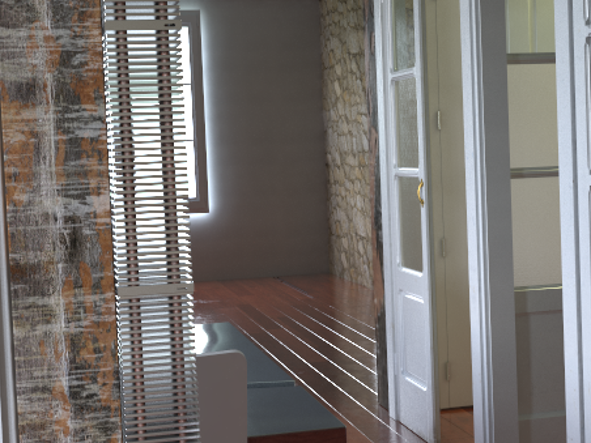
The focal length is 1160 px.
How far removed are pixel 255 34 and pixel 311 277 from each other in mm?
2489

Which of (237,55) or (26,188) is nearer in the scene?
(26,188)

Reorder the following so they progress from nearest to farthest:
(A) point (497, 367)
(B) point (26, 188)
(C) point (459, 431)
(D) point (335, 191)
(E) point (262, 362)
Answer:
(B) point (26, 188), (E) point (262, 362), (A) point (497, 367), (C) point (459, 431), (D) point (335, 191)

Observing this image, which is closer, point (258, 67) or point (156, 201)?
point (156, 201)

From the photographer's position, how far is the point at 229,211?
11.6 meters

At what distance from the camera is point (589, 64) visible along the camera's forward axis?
332 cm

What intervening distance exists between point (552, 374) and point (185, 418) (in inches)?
114

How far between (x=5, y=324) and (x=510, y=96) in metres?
2.91

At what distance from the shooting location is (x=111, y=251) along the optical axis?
177 centimetres

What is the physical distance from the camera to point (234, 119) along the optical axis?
11573mm

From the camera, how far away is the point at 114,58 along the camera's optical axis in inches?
68.2

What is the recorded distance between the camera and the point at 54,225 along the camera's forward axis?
5.74 ft

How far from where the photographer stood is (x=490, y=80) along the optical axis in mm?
4190

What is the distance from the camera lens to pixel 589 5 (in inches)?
130

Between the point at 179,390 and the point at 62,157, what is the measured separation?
394 mm

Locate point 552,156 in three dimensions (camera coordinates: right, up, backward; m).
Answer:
(0.98, 0.25, -4.37)

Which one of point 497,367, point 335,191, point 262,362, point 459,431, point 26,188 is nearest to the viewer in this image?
point 26,188

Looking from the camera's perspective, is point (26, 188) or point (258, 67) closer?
point (26, 188)

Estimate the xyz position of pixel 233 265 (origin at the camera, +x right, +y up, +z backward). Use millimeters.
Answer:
(-618, -444, -11647)

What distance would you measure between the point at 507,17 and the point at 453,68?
1.16 m

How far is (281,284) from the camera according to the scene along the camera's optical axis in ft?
36.2

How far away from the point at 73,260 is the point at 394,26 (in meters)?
3.62

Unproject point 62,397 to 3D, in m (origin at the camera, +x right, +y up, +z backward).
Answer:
(-0.35, -0.27, -1.77)
